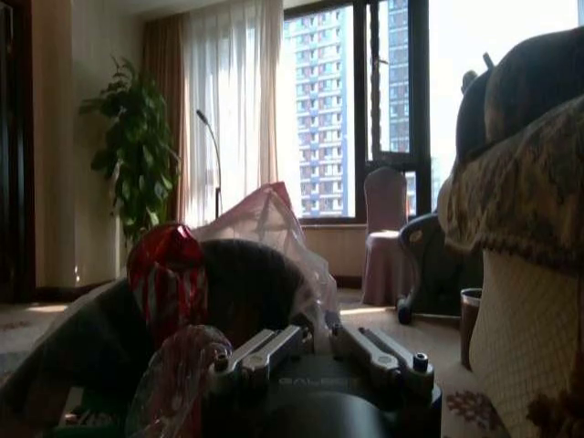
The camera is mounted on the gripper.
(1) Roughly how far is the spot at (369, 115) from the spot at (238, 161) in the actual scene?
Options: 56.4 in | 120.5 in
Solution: 56.4 in
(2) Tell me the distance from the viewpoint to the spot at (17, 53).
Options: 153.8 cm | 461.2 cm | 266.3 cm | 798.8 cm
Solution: 266.3 cm
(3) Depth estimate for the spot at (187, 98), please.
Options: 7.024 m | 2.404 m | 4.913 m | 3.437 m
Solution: 3.437 m
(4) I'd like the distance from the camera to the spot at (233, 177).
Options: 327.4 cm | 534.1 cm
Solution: 327.4 cm
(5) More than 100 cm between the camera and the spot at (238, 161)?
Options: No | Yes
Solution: Yes
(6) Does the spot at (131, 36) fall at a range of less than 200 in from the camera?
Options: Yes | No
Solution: Yes
